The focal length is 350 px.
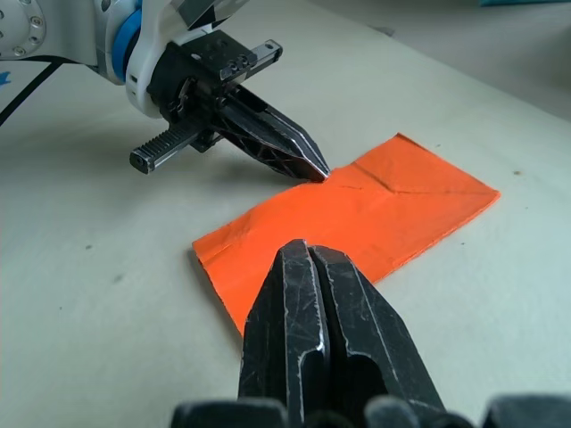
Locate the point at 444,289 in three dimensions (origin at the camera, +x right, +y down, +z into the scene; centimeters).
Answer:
(6.9, 3.4, 15.0)

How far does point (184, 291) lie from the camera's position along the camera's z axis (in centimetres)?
17.5

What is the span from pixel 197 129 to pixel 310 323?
0.528ft

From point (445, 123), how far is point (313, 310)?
0.699ft

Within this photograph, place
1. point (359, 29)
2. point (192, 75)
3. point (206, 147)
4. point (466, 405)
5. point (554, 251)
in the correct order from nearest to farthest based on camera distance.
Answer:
point (466, 405) < point (554, 251) < point (192, 75) < point (206, 147) < point (359, 29)

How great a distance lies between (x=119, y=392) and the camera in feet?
0.47

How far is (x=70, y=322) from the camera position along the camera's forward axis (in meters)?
0.17

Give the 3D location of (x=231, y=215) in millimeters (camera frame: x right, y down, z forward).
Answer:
(-33, 2, 209)

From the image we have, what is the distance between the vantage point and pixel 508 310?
13.9cm

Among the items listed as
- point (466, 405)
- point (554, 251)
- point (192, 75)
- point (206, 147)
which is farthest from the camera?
point (206, 147)

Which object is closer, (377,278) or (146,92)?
(377,278)

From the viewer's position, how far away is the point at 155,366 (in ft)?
0.49

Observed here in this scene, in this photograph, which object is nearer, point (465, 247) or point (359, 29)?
point (465, 247)

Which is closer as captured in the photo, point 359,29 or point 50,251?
point 50,251

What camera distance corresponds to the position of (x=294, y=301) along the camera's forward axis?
6.6cm

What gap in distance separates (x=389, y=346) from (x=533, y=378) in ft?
0.32

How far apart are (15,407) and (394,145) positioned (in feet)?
0.78

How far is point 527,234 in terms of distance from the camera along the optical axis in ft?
0.54

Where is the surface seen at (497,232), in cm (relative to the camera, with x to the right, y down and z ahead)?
(10.2, 1.0, 16.7)

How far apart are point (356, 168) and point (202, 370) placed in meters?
0.14

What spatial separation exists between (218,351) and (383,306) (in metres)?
0.10

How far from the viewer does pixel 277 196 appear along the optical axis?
20.8 cm

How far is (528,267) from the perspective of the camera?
15.1cm
